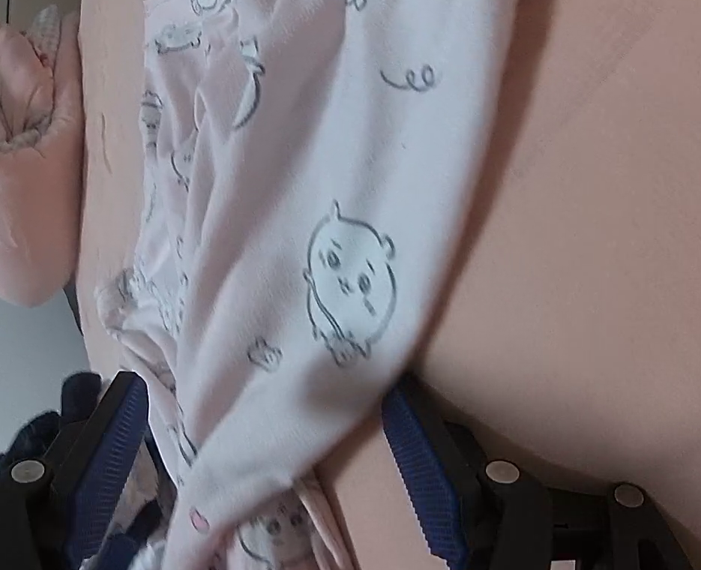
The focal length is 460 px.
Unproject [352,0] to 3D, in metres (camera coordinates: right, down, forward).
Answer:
(0.003, -0.068, 0.098)

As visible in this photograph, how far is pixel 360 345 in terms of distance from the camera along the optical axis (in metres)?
0.11

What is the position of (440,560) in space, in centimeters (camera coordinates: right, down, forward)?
(2.7, 7.4, 11.0)

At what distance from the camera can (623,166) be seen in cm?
6.9

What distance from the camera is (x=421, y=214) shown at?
98 millimetres

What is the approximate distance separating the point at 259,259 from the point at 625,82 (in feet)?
0.34

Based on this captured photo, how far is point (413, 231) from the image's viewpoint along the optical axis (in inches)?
3.94

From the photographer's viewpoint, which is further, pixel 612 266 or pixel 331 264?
pixel 331 264

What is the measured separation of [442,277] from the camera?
102 mm

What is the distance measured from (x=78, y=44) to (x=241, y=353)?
1.21 meters

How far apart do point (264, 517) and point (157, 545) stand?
0.29m

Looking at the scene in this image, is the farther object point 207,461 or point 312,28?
point 207,461

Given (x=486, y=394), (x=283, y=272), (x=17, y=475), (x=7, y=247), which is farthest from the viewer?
(x=7, y=247)

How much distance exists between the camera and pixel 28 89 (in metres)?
0.79

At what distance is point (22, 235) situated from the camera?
806 millimetres

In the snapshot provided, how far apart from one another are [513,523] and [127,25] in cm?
53.9

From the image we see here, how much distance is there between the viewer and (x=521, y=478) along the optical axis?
0.08 meters

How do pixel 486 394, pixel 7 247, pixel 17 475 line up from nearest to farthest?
1. pixel 17 475
2. pixel 486 394
3. pixel 7 247

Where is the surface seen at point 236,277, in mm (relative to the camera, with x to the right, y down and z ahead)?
(-33, -2, 134)

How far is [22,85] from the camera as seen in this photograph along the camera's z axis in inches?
30.99

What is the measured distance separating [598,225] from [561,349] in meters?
0.02

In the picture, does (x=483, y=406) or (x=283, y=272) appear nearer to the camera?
(x=483, y=406)

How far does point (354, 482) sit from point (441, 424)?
0.192ft
